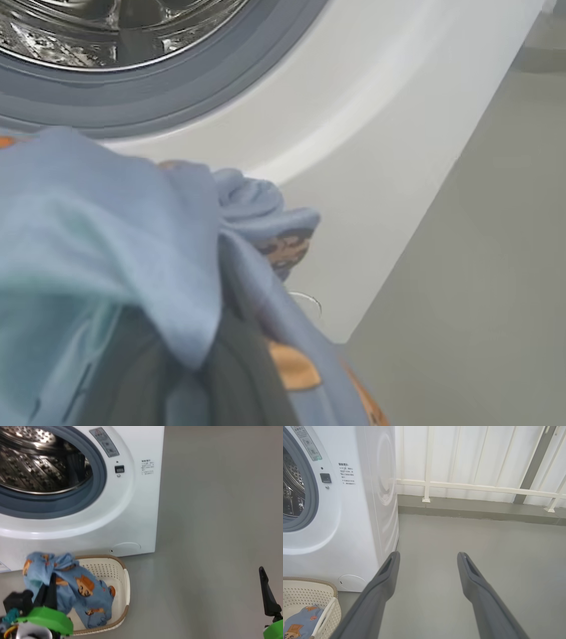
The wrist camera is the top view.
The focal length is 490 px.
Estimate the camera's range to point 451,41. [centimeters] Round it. 33 centimeters
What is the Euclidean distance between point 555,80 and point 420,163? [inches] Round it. 45 inches
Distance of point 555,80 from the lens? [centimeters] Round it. 135 centimeters
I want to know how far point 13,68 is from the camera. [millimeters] 317 millimeters
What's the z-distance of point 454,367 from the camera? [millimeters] 632 millimeters
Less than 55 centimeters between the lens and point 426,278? no
